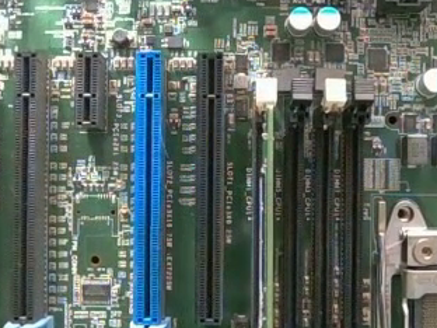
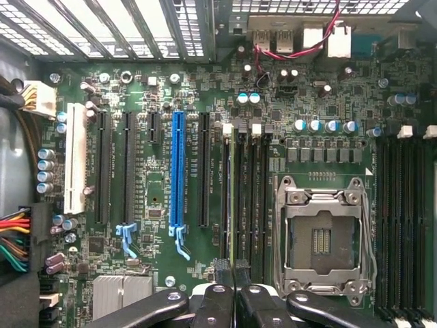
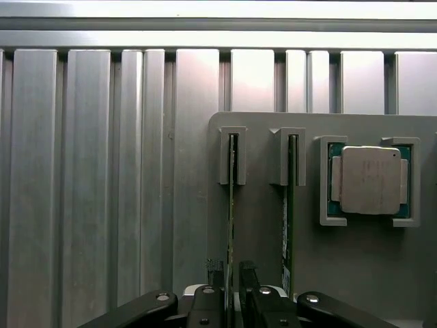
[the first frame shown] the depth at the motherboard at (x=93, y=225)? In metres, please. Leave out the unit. 0.19
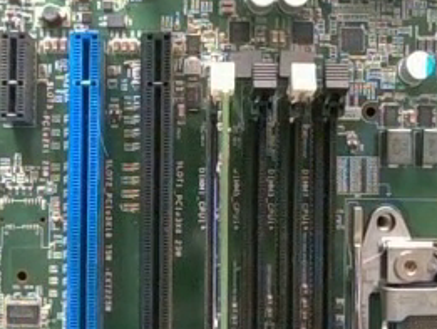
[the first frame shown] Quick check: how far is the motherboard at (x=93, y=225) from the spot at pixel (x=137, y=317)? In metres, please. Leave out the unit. 0.04
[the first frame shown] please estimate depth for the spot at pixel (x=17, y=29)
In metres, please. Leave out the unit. 0.20
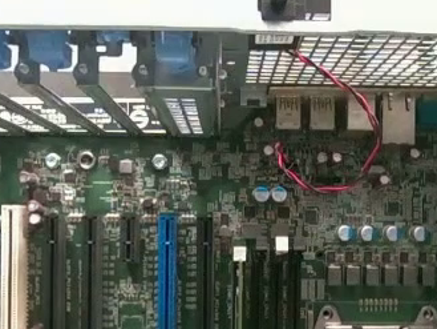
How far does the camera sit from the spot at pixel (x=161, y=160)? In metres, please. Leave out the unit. 0.29
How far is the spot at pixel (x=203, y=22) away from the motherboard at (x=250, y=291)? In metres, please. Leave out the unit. 0.18
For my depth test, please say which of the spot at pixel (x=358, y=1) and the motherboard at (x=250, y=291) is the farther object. motherboard at (x=250, y=291)
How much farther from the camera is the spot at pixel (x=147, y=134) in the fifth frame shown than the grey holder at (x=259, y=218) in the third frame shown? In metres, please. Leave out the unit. 0.11
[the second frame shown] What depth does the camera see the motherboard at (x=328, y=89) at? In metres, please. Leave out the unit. 0.21
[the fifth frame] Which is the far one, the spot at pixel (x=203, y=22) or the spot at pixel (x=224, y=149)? spot at pixel (x=224, y=149)
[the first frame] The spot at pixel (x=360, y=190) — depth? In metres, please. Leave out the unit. 0.19
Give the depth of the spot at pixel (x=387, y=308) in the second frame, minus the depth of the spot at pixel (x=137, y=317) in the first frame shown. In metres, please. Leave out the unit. 0.03
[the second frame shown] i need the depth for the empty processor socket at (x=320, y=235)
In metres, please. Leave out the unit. 0.21
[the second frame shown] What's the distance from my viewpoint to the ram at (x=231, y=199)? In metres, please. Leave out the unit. 0.22
